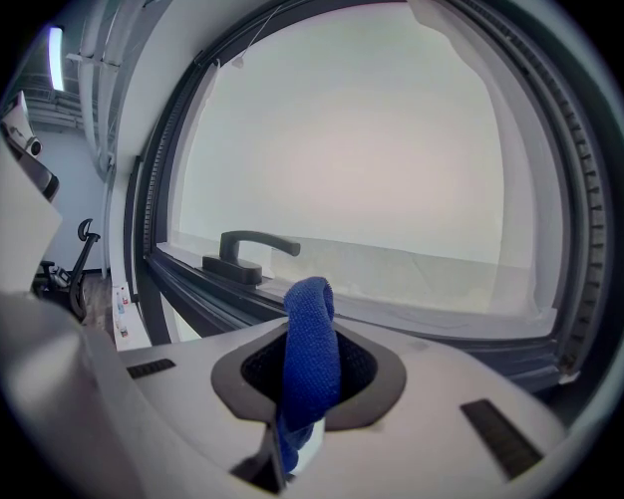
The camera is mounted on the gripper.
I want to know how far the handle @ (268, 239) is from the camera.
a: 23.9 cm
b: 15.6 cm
b
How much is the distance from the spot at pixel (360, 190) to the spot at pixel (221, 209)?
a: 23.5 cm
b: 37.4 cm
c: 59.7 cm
a
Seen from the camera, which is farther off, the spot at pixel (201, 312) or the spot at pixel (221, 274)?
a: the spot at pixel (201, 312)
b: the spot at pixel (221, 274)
b
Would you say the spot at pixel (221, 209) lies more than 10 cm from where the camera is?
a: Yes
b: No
a
